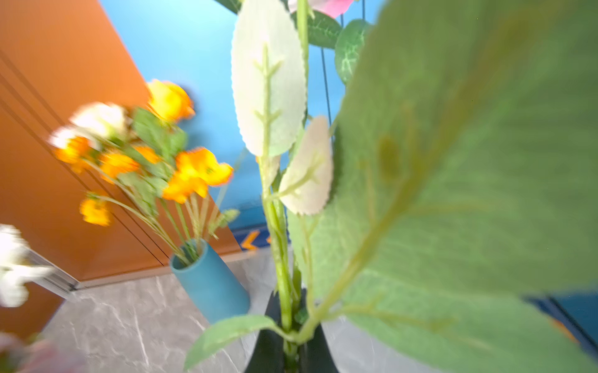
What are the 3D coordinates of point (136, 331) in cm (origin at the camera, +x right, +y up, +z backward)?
(-39.5, -36.3, -53.4)

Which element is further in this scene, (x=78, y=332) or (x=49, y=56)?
(x=78, y=332)

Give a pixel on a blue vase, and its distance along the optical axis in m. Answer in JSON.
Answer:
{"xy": [210, 283], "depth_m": 0.404}

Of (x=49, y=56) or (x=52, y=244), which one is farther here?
(x=52, y=244)

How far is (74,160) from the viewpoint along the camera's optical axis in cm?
30.3

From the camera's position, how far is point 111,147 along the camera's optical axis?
365 mm

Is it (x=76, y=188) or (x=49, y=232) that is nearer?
(x=76, y=188)

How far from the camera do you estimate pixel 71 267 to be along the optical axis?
681 millimetres

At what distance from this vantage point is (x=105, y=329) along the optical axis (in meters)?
0.559

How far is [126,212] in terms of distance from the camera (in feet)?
1.835

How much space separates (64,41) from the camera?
34.6 cm

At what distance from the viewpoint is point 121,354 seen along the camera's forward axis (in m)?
0.501

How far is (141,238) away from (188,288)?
339 millimetres

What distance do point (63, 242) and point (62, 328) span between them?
22.1 cm

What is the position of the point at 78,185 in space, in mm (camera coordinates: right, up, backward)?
(-514, -12, -506)

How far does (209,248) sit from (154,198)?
0.130 metres

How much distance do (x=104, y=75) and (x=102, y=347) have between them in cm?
60.5

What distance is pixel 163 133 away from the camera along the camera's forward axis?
1.211ft

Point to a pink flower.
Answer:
(281, 258)
